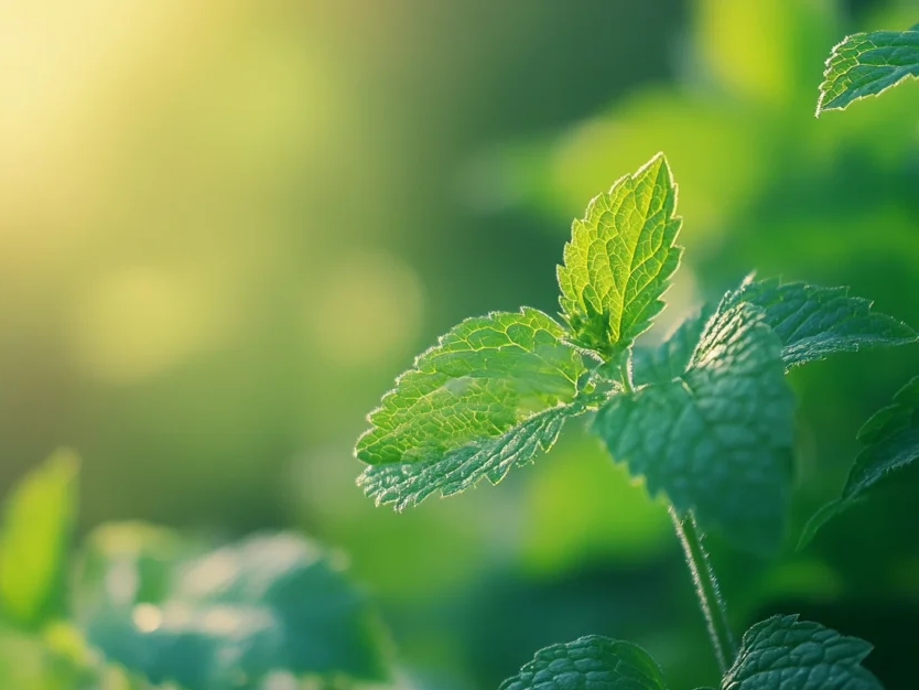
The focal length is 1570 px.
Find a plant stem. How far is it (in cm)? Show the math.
Position in the image: (704, 589)
Opposite edges: (671, 507), (725, 671)
Size in the image = √((725 − 671)² + (671 − 507)²) = 173 px
Actual size ≈ 2.7 cm
Distance = focal length × actual size ÷ size in the image = 1570 × 2.7 ÷ 173 = 24.5 cm
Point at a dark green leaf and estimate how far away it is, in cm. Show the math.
Position in the image: (715, 431)
Opposite edges: (717, 312), (717, 530)
Size in the image = 530 − 312 = 218 px
Actual size ≈ 2.9 cm
Distance = focal length × actual size ÷ size in the image = 1570 × 2.9 ÷ 218 = 20.9 cm
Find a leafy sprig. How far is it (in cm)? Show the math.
Position in the image: (636, 394)
Opposite edges: (369, 417), (911, 335)
Size in the image = √((911 − 369)² + (417 − 335)²) = 548 px
Actual size ≈ 8.3 cm
Distance = focal length × actual size ÷ size in the image = 1570 × 8.3 ÷ 548 = 23.8 cm
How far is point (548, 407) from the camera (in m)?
0.24
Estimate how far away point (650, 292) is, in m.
0.24
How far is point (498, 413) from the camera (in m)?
0.24
